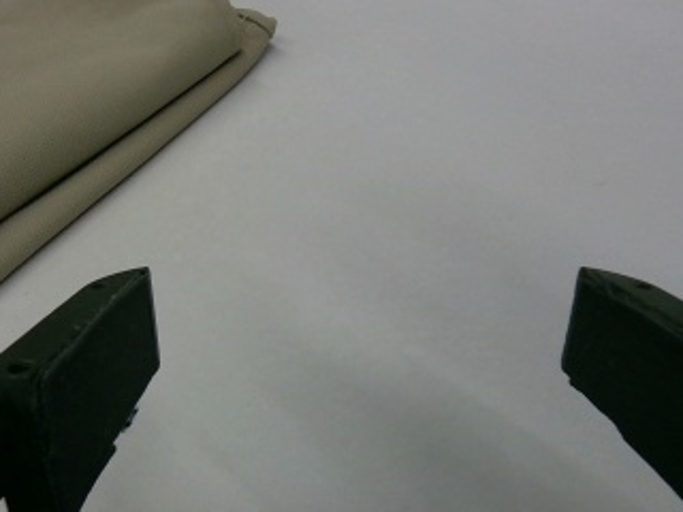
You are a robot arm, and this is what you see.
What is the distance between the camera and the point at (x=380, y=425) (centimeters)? 12.7 cm
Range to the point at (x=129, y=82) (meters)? 0.178 m
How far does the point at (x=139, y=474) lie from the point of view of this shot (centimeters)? 11.8 cm
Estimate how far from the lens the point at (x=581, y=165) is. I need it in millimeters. 188 mm
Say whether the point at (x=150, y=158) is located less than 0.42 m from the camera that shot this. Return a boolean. true
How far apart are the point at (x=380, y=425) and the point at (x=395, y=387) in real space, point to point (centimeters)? 1.2 cm
